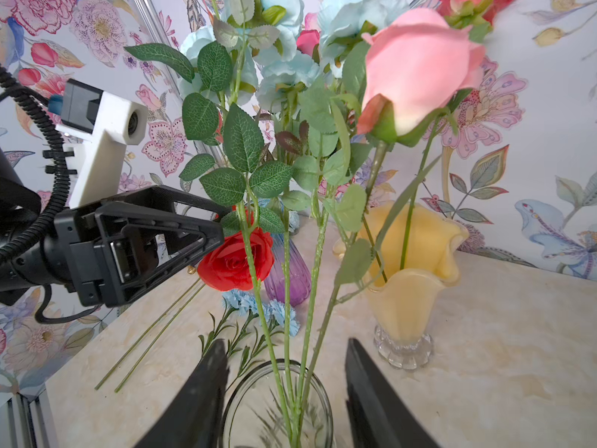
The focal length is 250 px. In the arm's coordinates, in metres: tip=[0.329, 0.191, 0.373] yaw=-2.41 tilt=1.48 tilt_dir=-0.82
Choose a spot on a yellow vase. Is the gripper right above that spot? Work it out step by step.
Yellow vase: pixel (401, 301)
Spot straight below the gripper: below the image
Gap right in the image ≈ 0.091 m
Gap up in the image ≈ 0.148 m
Image right, in the arm's axes = (cos(yaw), sin(yaw)) = (cos(-2.41), sin(-2.41)) = (-0.744, -0.668)
Image up, in the arm's axes = (-sin(yaw), cos(yaw)) = (0.668, -0.744)
Move = gap right × image right + gap up × image up = 0.091 × (-0.744, -0.668) + 0.148 × (0.668, -0.744) = (0.031, -0.171) m
Target = tip + move = (0.329, 0.191) + (0.031, -0.171) = (0.360, 0.020) m
Distance to move = √(0.031² + (-0.171)²) = 0.174 m
Lined up (within 0.02 m)? 0.174 ≥ 0.02, so no
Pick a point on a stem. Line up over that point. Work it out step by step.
Stem: pixel (403, 254)
Spot straight below the gripper: below the image
Gap right in the image ≈ 0.124 m
Gap up in the image ≈ 0.228 m
Image right, in the arm's axes = (cos(yaw), sin(yaw)) = (cos(-2.41), sin(-2.41)) = (-0.744, -0.668)
Image up, in the arm's axes = (-sin(yaw), cos(yaw)) = (0.668, -0.744)
Move = gap right × image right + gap up × image up = 0.124 × (-0.744, -0.668) + 0.228 × (0.668, -0.744) = (0.060, -0.252) m
Target = tip + move = (0.329, 0.191) + (0.060, -0.252) = (0.389, -0.061) m
Distance to move = √(0.060² + (-0.252)²) = 0.259 m
Lined up before moving (within 0.02 m)? 0.259 ≥ 0.02, so no
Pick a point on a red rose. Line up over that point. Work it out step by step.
Red rose: pixel (222, 269)
Spot straight below the gripper: below the image
Gap right in the image ≈ -0.082 m
Gap up in the image ≈ 0.129 m
Image right, in the arm's axes = (cos(yaw), sin(yaw)) = (cos(-2.41), sin(-2.41)) = (-0.744, -0.668)
Image up, in the arm's axes = (-sin(yaw), cos(yaw)) = (0.668, -0.744)
Move = gap right × image right + gap up × image up = -0.082 × (-0.744, -0.668) + 0.129 × (0.668, -0.744) = (0.147, -0.041) m
Target = tip + move = (0.329, 0.191) + (0.147, -0.041) = (0.476, 0.150) m
Distance to move = √(0.147² + (-0.041)²) = 0.153 m
Lined up before moving (within 0.02 m)? 0.153 ≥ 0.02, so no
